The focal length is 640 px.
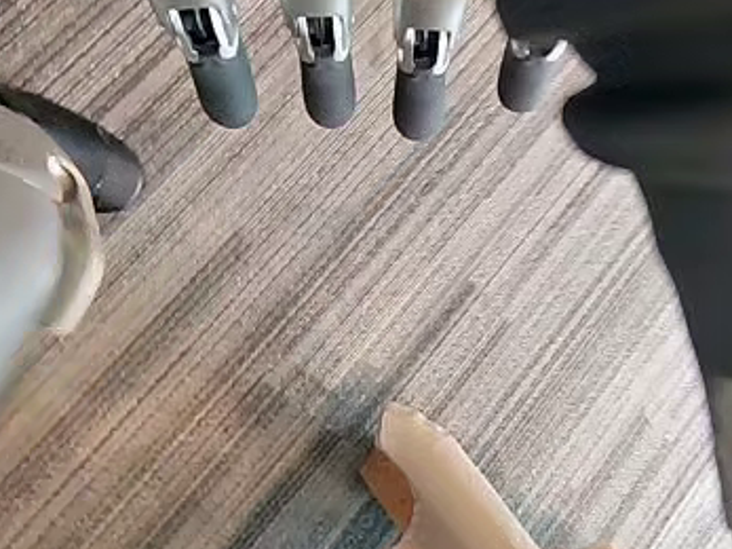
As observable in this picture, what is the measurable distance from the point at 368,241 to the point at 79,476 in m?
0.318

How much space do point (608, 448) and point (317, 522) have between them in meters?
0.342

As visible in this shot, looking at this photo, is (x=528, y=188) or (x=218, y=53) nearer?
(x=218, y=53)

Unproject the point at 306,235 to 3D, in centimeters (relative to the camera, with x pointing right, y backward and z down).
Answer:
(-5.5, -59.9, -3.8)

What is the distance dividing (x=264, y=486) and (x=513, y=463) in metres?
0.267

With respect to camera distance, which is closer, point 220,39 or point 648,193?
point 648,193

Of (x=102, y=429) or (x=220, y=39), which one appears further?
(x=102, y=429)

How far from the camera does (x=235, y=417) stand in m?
0.594

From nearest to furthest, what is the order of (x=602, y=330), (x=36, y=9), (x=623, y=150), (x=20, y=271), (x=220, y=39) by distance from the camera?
(x=623, y=150)
(x=220, y=39)
(x=20, y=271)
(x=36, y=9)
(x=602, y=330)

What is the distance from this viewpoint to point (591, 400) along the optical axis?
725mm

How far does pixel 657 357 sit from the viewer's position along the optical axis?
29.46 inches

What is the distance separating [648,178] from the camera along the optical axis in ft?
0.207

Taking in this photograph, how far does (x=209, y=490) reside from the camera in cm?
59.7

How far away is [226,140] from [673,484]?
2.156ft

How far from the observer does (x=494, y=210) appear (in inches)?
25.88

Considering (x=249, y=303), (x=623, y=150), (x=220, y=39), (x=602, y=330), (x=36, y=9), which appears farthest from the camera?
(x=602, y=330)

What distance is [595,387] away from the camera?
0.724m

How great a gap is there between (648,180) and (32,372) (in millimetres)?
564

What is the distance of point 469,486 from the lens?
0.503 m

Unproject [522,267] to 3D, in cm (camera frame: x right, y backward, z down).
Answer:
(16.5, -67.4, -0.9)

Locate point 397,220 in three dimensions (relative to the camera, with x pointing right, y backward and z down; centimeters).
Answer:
(3.1, -62.6, -5.4)

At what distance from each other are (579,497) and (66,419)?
21.27 inches

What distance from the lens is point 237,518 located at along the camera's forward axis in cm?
61.0
